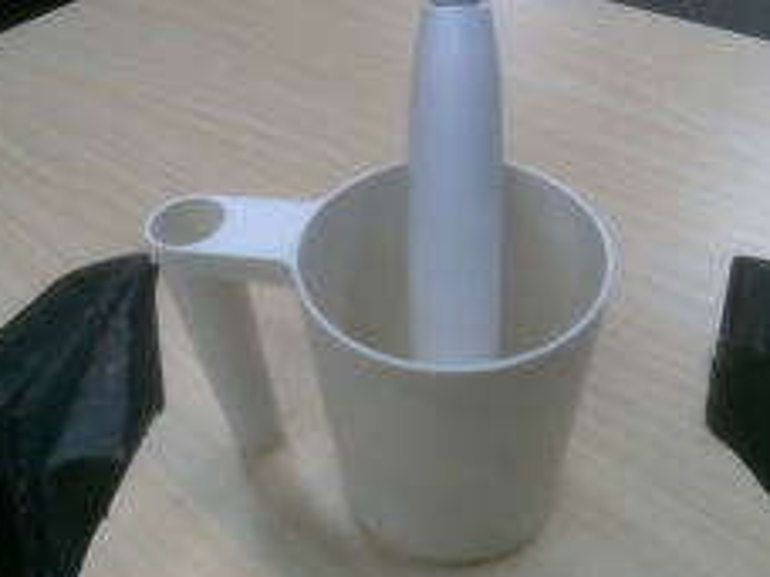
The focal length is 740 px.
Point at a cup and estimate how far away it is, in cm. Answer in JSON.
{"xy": [454, 463], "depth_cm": 17.4}
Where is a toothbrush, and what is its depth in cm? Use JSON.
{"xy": [454, 106], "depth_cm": 17.5}
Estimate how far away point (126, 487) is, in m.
0.244
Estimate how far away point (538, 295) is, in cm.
20.9
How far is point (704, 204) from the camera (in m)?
0.327
